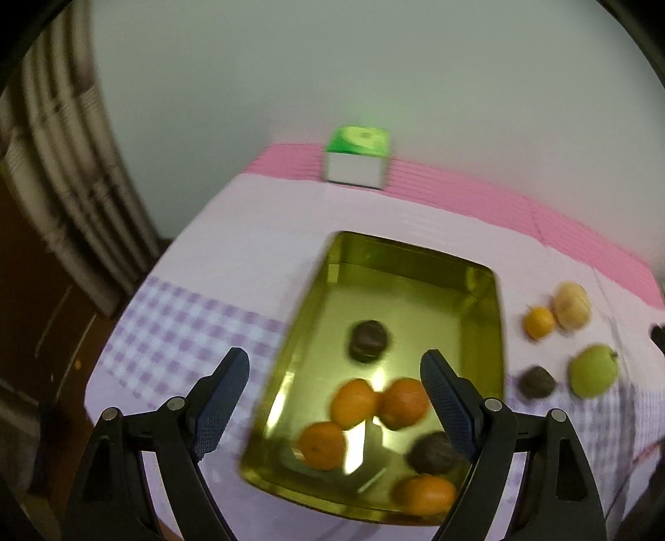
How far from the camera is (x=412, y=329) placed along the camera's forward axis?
240 millimetres

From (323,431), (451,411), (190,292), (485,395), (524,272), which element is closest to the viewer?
(451,411)

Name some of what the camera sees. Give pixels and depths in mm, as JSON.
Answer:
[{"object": "tabletop", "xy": [232, 232], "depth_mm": 318}, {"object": "gold-lined rectangular tin", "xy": [482, 291], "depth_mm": 242}, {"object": "green-topped box", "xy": [356, 158], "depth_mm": 351}]

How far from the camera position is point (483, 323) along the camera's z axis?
226 mm

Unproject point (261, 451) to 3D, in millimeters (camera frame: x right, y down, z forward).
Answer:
(-56, 132, 163)

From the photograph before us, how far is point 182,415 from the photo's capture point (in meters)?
0.06

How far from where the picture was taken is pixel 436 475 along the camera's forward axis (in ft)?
0.46

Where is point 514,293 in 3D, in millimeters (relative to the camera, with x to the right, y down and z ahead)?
(231, 14, 268)

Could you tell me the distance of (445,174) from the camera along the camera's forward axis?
1.412 feet

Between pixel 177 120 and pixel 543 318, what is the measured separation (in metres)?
0.83

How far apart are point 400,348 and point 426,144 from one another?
0.39 meters

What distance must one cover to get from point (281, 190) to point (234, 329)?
23.8 centimetres

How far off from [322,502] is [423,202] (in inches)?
15.74

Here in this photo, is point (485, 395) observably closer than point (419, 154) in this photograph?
Yes

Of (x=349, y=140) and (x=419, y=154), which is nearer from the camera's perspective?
(x=349, y=140)

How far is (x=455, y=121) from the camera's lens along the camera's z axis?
35.8 cm

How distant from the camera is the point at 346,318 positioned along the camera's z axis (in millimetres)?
246

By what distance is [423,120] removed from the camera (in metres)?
0.38
